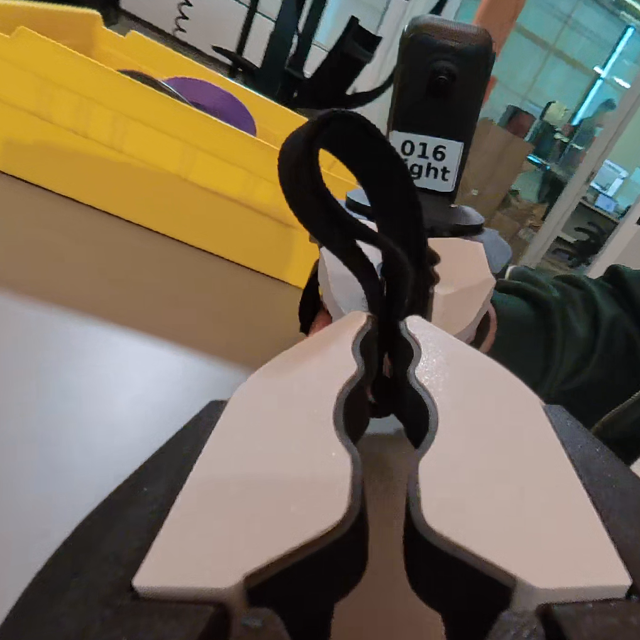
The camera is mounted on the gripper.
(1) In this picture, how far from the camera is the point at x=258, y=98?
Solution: Approximately 21.9 in.
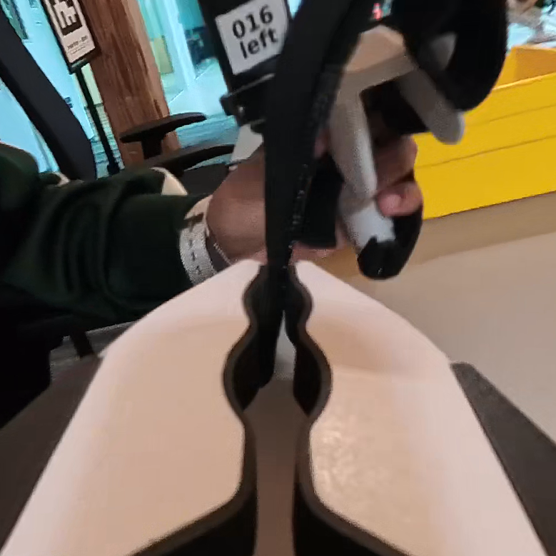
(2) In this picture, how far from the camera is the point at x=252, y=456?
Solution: Approximately 3.1 in.
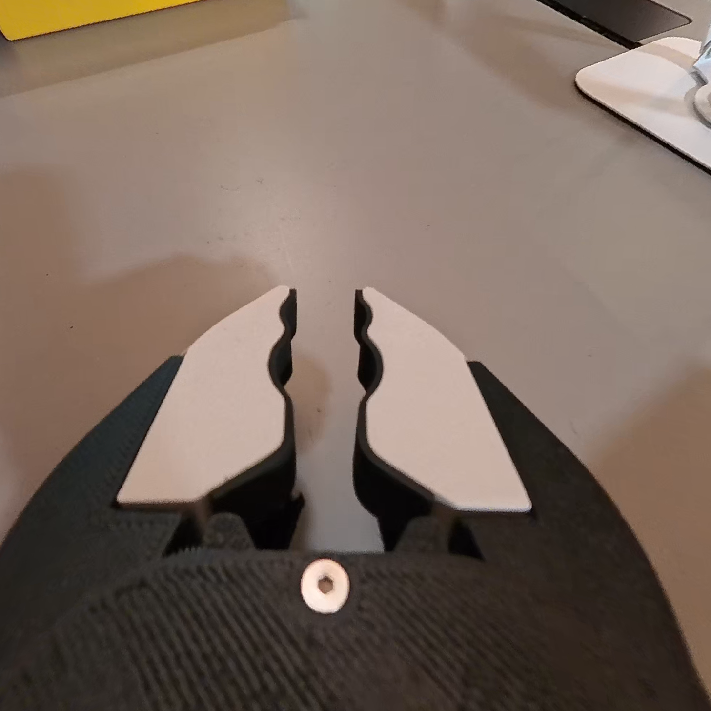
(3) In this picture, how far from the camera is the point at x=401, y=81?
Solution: Approximately 11.9 in.
